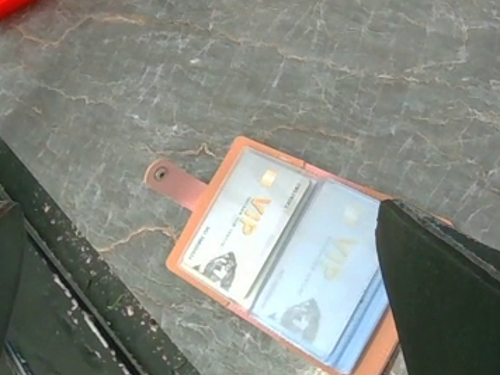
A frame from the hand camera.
(1) Sweeping your gaze up the frame from its lower edge, which would you notice first, the card printed VIP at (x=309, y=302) or the silver-white VIP card at (x=267, y=186)?
(A) the silver-white VIP card (B) the card printed VIP
Solution: B
(2) Rotate this image 180 degrees: would the card printed VIP then appear lower than the silver-white VIP card at (x=267, y=186)?
(A) yes (B) no
Solution: B
